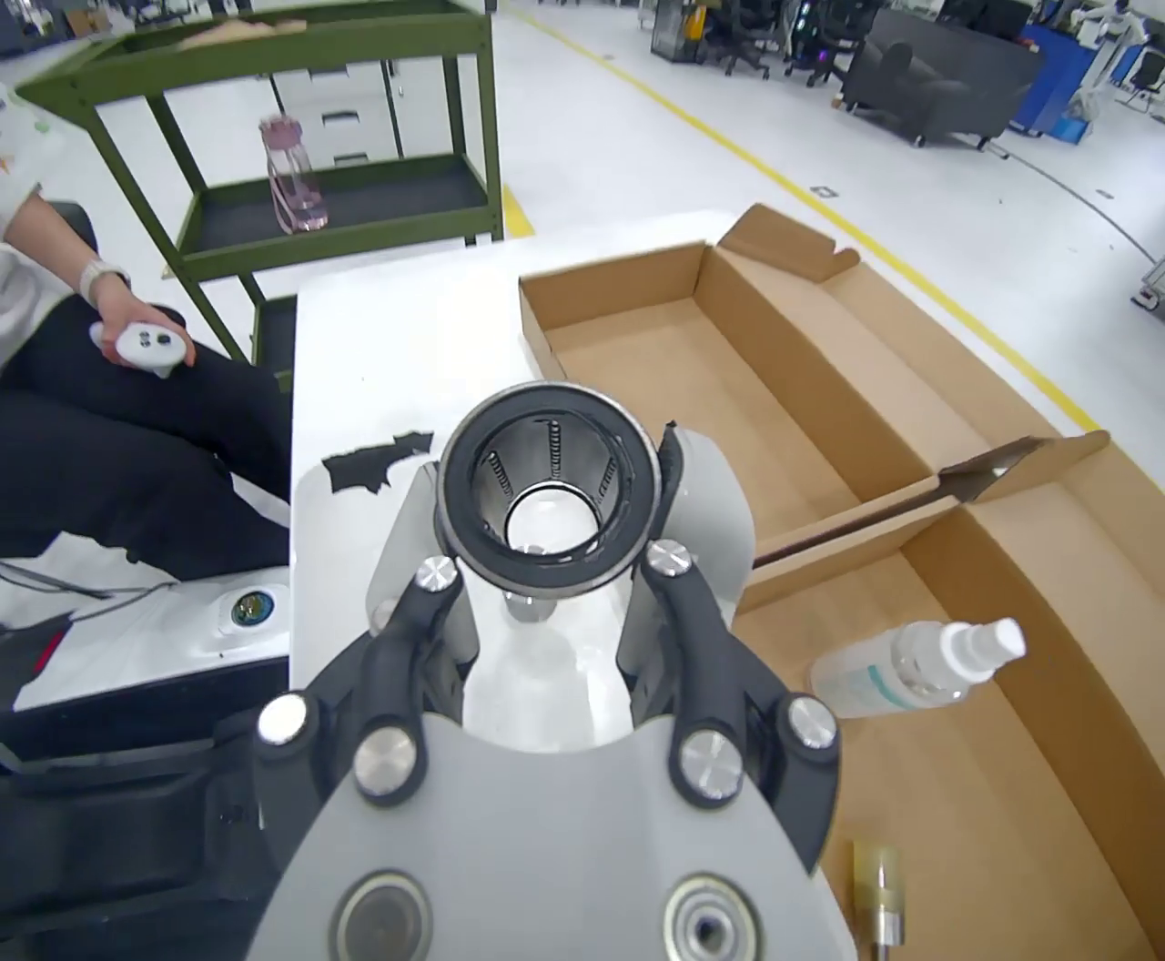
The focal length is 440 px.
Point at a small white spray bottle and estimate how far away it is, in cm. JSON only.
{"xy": [916, 665], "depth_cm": 18.8}
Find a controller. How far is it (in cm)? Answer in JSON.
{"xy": [151, 348], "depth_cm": 48.4}
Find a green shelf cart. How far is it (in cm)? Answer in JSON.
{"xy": [382, 205], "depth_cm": 100.5}
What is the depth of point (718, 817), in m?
0.05
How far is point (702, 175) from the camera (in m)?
2.12
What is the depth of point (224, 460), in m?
0.62
